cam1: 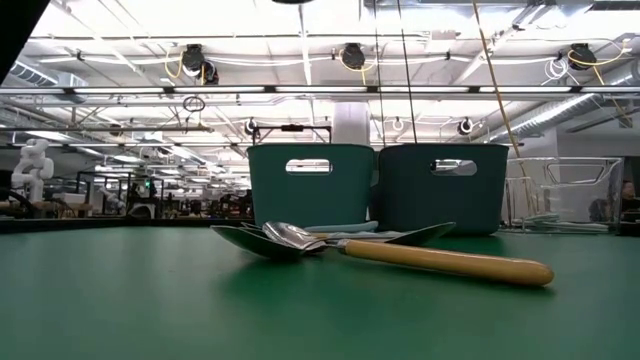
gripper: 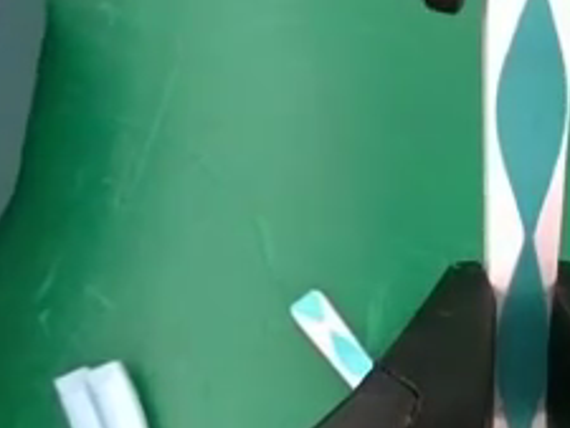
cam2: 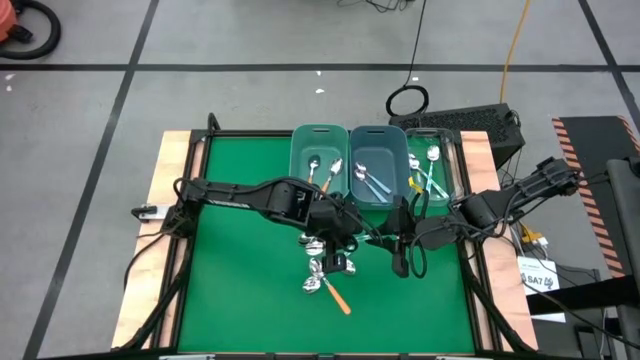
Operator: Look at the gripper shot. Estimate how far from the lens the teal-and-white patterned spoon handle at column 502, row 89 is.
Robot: 9.0 centimetres.
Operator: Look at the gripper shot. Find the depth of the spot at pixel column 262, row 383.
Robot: 35.5 centimetres.
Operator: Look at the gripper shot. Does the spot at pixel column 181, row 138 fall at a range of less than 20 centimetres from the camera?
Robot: No.
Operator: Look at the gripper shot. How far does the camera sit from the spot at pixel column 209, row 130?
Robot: 38.2 centimetres.
